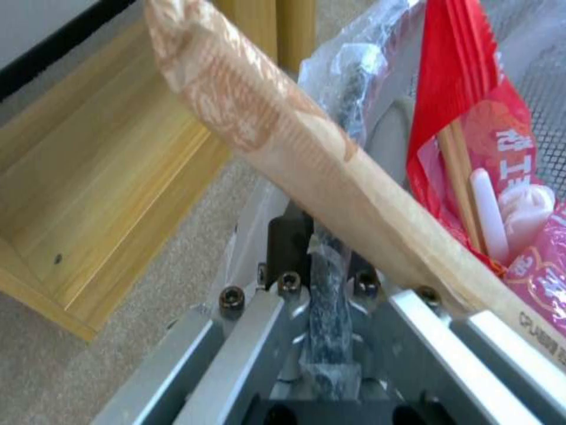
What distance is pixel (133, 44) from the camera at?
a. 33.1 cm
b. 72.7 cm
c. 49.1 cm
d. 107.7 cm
b
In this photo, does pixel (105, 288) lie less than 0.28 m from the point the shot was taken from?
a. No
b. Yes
a
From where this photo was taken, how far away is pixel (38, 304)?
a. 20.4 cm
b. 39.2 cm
b
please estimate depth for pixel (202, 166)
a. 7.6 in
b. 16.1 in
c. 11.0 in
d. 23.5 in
d
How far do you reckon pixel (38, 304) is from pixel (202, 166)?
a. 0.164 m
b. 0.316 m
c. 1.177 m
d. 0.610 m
b
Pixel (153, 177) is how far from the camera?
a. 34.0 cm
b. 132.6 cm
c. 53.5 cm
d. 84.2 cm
c
